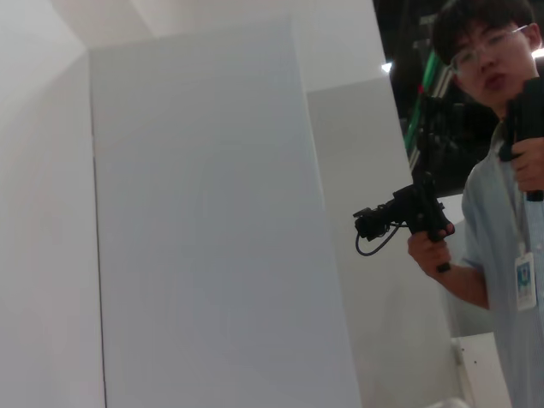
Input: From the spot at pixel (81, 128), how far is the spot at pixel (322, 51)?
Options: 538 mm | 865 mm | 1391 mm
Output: 1391 mm
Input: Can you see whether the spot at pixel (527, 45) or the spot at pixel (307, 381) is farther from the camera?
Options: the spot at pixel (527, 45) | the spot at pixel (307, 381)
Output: the spot at pixel (527, 45)
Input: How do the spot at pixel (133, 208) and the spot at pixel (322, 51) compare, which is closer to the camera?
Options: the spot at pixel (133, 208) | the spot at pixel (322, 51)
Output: the spot at pixel (133, 208)
